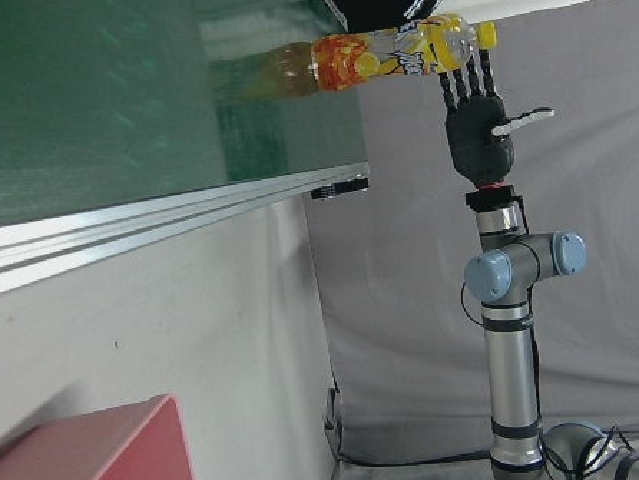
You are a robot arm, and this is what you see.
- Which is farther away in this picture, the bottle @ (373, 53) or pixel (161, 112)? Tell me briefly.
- The bottle @ (373, 53) is the farther one.
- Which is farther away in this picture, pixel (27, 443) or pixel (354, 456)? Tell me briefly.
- Pixel (354, 456) is the farther one.
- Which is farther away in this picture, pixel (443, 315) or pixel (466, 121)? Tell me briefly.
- Pixel (443, 315) is the farther one.
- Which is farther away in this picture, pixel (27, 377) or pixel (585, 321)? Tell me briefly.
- Pixel (585, 321) is the farther one.
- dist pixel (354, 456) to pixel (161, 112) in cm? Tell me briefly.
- Approximately 139.2 cm.
